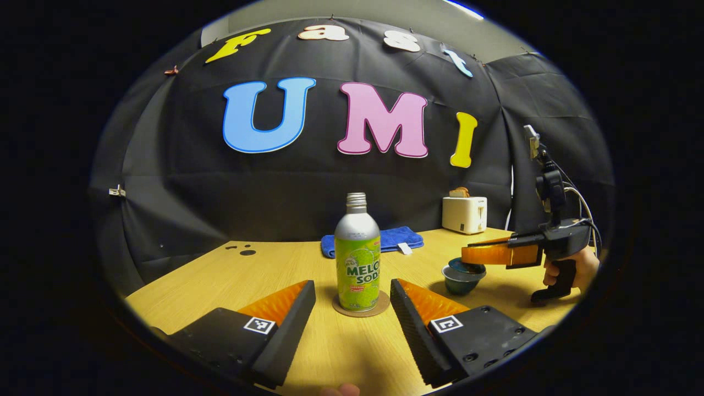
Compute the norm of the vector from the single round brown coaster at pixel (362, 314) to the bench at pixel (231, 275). 29.8 cm
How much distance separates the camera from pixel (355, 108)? 52.7 cm
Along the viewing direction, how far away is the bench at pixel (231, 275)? 29.3 cm
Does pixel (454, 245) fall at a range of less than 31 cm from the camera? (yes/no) No
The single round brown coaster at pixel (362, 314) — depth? 20.3 cm
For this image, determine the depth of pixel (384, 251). 50.2 cm
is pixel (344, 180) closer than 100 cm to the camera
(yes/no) Yes
